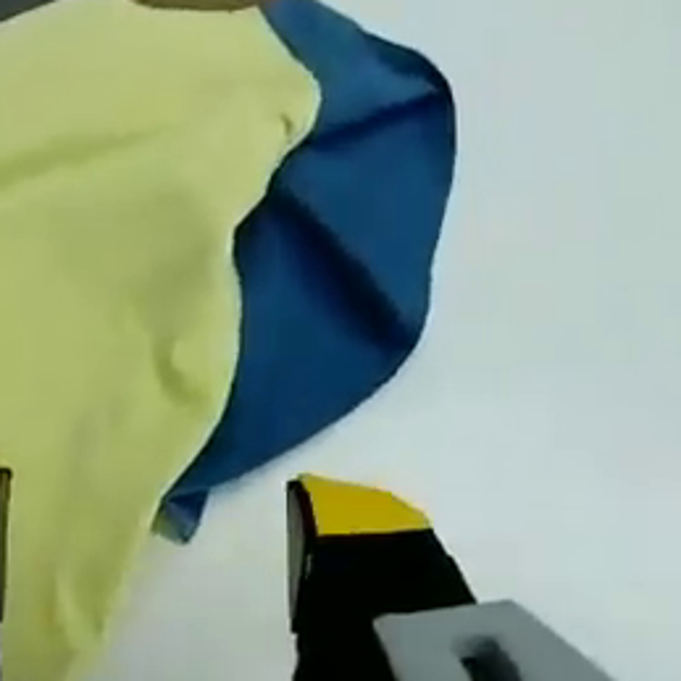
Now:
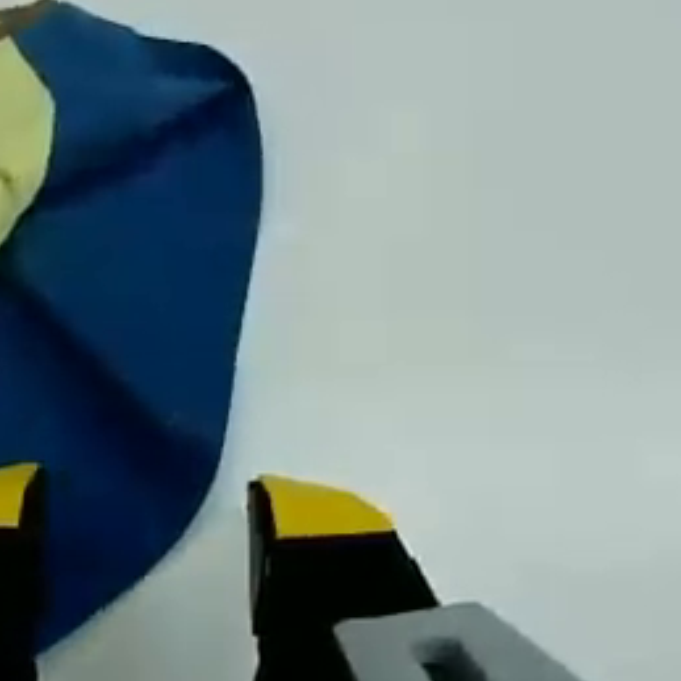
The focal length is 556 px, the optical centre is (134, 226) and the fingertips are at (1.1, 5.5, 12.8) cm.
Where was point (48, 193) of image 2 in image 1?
[291, 157]
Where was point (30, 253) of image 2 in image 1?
[272, 209]
